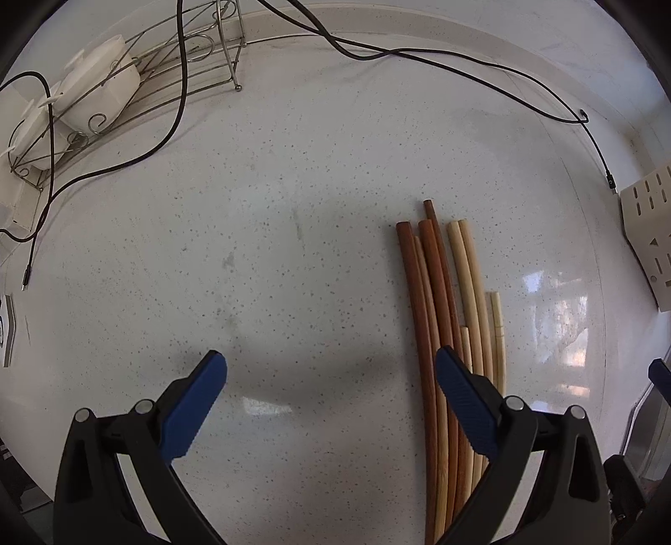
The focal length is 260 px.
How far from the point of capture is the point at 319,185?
0.466 ft

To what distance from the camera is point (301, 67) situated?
6.42 inches

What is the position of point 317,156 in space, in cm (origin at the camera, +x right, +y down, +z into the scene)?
(-0.9, -7.7, 14.5)

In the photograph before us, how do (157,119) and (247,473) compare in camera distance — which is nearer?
(247,473)

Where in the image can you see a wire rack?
(139, 84)

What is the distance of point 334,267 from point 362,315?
2.9 cm

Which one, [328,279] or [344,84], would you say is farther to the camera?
[344,84]

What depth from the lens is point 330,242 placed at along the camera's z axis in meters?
0.136

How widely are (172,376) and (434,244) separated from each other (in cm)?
16.6

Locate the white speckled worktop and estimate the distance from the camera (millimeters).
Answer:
(294, 260), 134 millimeters

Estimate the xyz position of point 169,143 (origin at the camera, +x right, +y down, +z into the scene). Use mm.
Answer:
(-126, -107, 149)

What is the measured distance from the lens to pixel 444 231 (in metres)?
0.138

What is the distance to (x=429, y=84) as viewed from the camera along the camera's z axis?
0.530 ft

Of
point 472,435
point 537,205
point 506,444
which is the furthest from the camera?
point 537,205

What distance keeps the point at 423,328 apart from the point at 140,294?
168mm

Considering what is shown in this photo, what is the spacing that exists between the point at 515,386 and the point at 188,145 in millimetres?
276

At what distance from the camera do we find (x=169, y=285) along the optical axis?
0.431 feet

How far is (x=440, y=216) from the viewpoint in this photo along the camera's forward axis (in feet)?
0.458

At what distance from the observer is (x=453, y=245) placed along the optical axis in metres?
0.134
